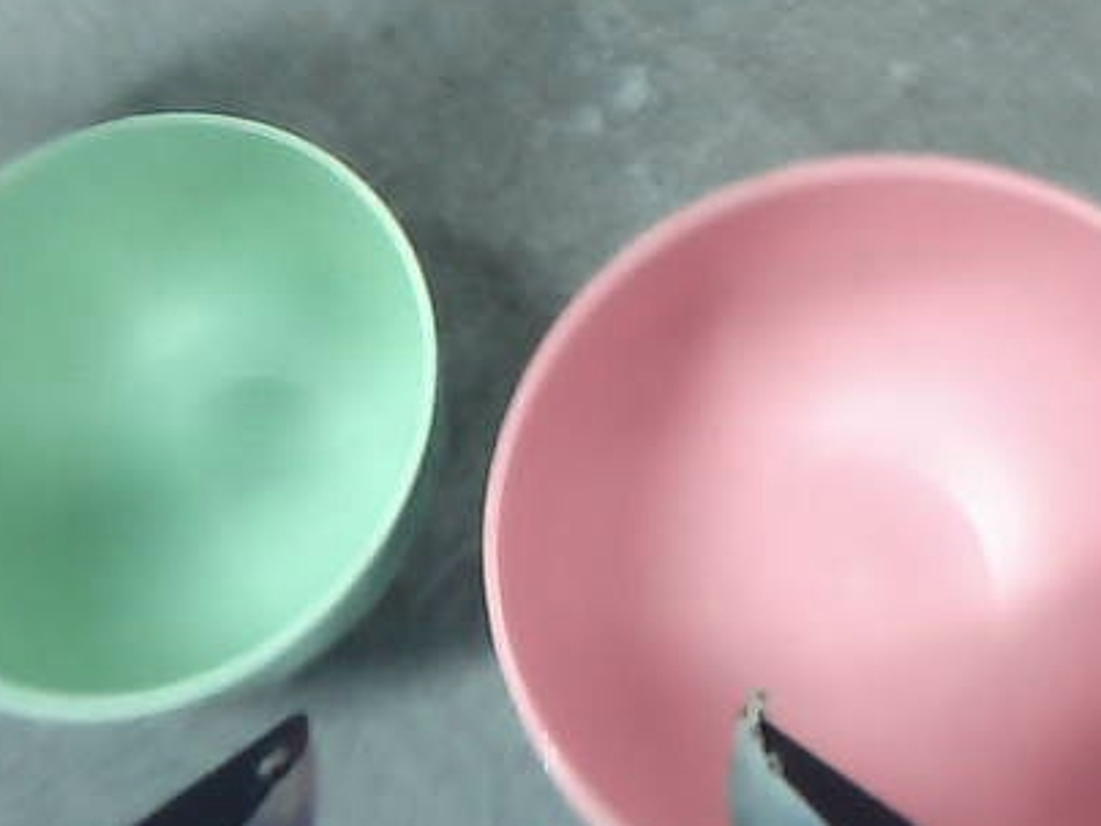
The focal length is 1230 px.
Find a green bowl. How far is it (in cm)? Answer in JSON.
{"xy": [137, 391], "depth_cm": 35.3}
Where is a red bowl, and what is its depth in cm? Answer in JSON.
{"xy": [895, 445], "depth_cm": 30.2}
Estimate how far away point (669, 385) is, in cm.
28.7
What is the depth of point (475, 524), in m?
0.333
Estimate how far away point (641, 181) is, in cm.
35.1
